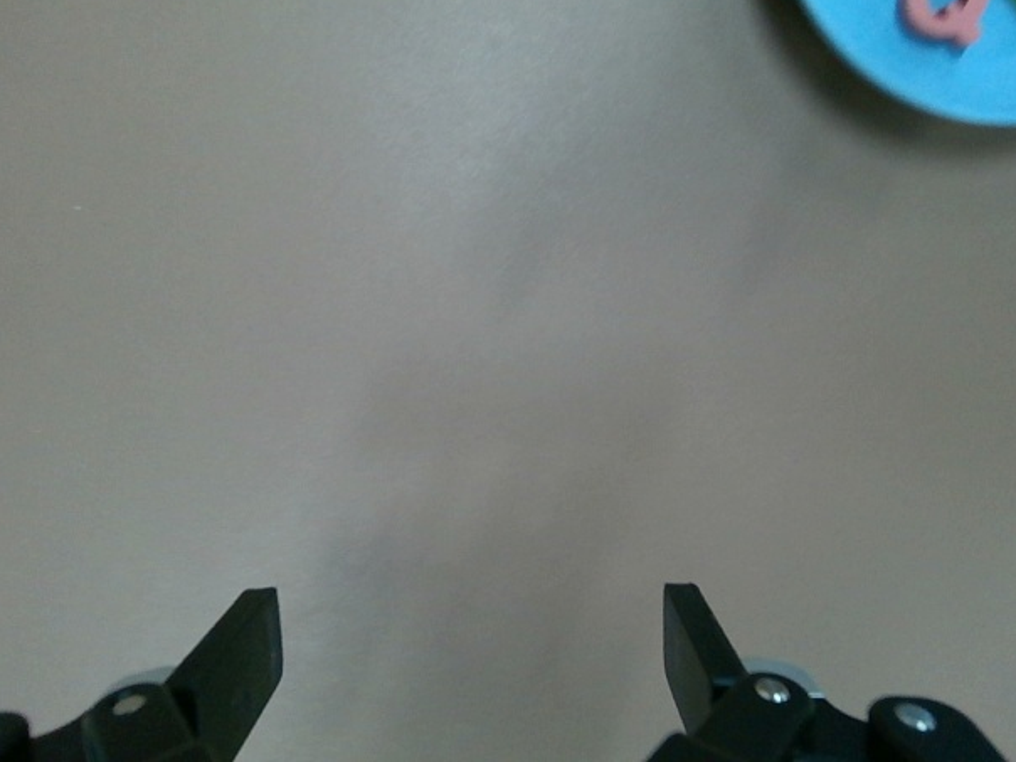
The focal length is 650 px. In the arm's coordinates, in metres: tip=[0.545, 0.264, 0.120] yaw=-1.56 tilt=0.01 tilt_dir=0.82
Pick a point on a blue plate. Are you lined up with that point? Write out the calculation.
Blue plate: pixel (991, 81)
Going straight down, the gripper lands at: (489, 464)
Error right in the picture ≈ 0.212 m
Error up in the picture ≈ 0.161 m
Picture right, in the arm's axes = (cos(yaw), sin(yaw)) = (cos(-1.56), sin(-1.56)) = (0.011, -1.000)
Picture up, in the arm's axes = (-sin(yaw), cos(yaw)) = (1.000, 0.011)
Move = error right × picture right + error up × picture up = 0.212 × (0.011, -1.000) + 0.161 × (1.000, 0.011) = (0.163, -0.210) m
Target = tip + move = (0.545, 0.264) + (0.163, -0.210) = (0.708, 0.054) m
Length of the move = √(0.163² + (-0.210)²) = 0.266 m
Lined up (within 0.02 m)? 0.266 ≥ 0.02, so no
